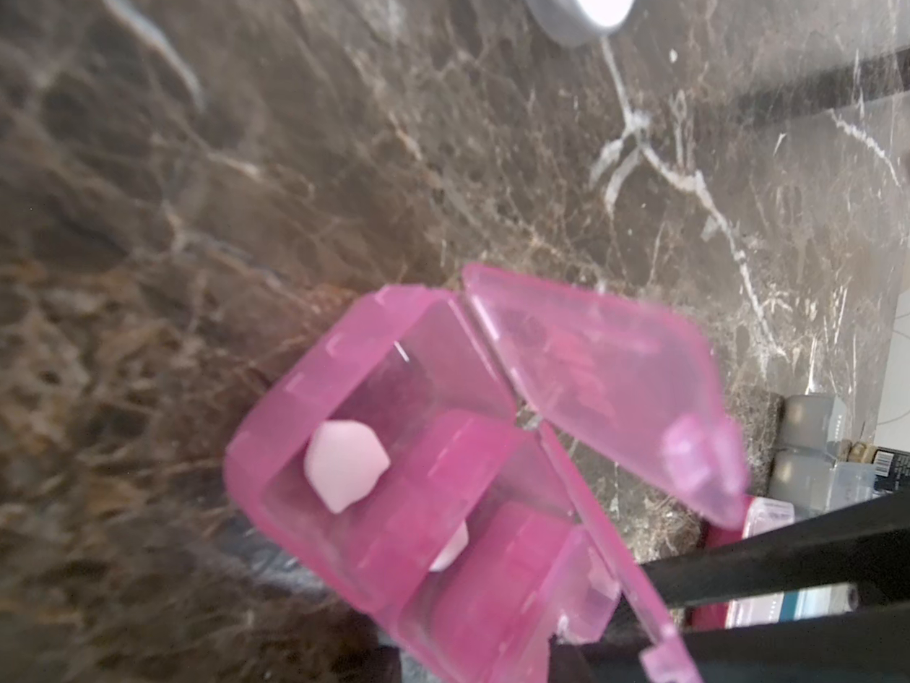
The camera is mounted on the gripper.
Q1. Counting sideways only, which of the marble seen at (175,154) or the translucent pink weekday pillbox seen at (531,582) sits farther from the left side of the frame?
A1. the translucent pink weekday pillbox

Q2. Suppose the marble seen at (175,154) were placed in the translucent pink weekday pillbox seen at (531,582)'s spot. Would it appear larger in the camera image than it does now?
A2. no

Q3. Which side edge of the image, left or right, would the marble seen at (175,154) reach first if pushed sideways along the shortest route out?
A3. left

Q4. If the camera faces along -z, as in OpenGL, which would have the smaller z coordinate, the marble seen at (175,154) or the translucent pink weekday pillbox seen at (531,582)?
A4. the translucent pink weekday pillbox

